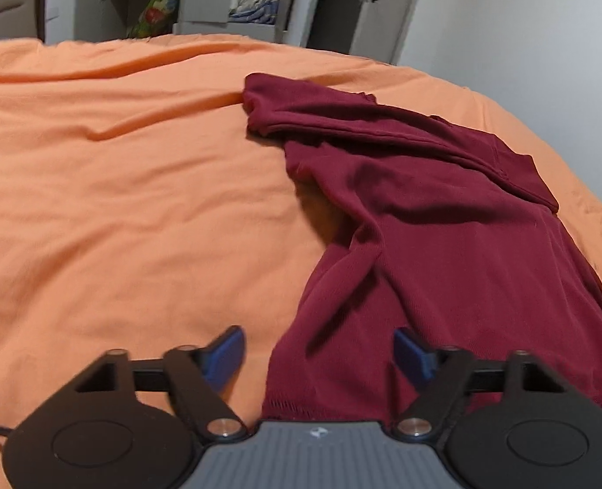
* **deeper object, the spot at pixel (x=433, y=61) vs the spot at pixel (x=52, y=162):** The spot at pixel (x=433, y=61)
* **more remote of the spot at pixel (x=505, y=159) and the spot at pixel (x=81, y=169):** The spot at pixel (x=505, y=159)
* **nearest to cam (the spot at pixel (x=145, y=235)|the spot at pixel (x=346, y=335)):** The spot at pixel (x=346, y=335)
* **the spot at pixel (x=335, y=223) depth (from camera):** 25.1 centimeters
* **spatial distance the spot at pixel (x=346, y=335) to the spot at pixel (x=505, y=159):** 45.4 centimeters
